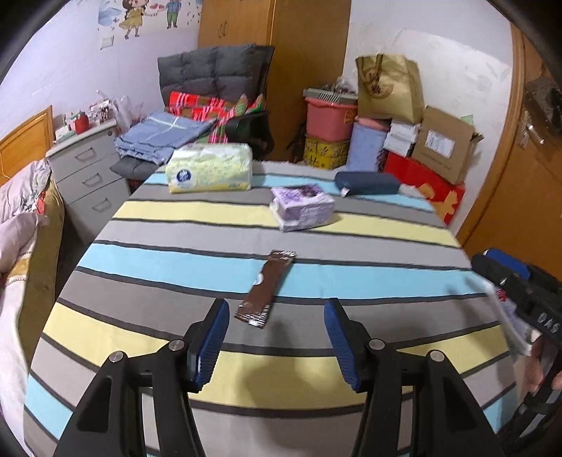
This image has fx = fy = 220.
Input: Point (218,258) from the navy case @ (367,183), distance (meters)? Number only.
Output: 0.284
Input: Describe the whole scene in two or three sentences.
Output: A table with grey, blue and yellow stripes stands in a lived-in room, with a brown-wrapped bar, a purple package, a pale yellow-green pack and a dark blue case on it. Behind it are a dark padded chair draped with cloth, stacked tubs, a paper bag and cardboard boxes, with a grey drawer cabinet and part of a bed on the left. Black gripper fingers are visible at the bottom, and a hand holding a black device is at the right edge.
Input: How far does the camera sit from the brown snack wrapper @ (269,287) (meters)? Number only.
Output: 0.192
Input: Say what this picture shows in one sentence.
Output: A striped table in a cluttered room holds a few small packages and a dark case, with black gripper fingers reaching in from the bottom edge.
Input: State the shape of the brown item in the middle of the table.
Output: A long, narrow rectangle
